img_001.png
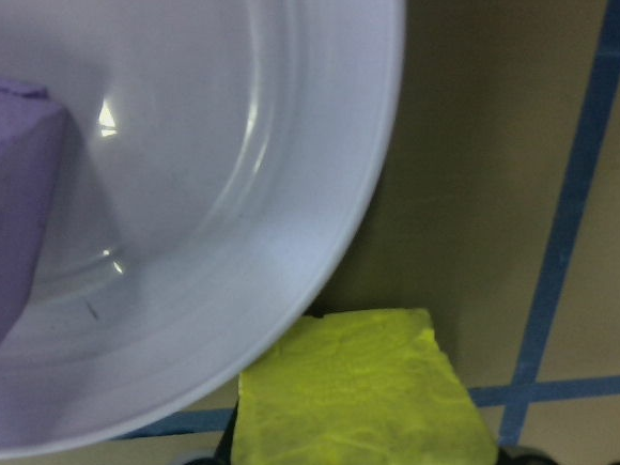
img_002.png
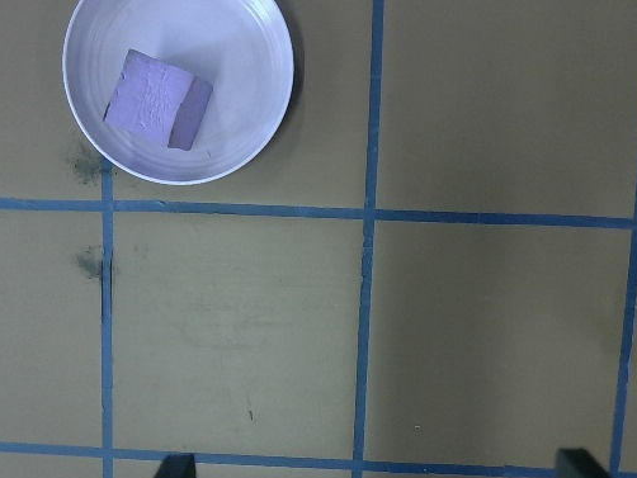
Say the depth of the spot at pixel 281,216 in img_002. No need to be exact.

54 centimeters

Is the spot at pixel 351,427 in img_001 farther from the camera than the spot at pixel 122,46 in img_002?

No

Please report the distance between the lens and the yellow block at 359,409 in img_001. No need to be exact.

12 centimeters

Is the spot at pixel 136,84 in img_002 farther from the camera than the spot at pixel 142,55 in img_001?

Yes

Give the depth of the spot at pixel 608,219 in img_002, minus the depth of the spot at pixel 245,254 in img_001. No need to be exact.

38 centimeters

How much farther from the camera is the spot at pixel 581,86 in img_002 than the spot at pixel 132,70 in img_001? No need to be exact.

39 centimeters

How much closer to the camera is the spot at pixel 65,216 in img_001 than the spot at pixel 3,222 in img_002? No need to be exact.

42 centimeters

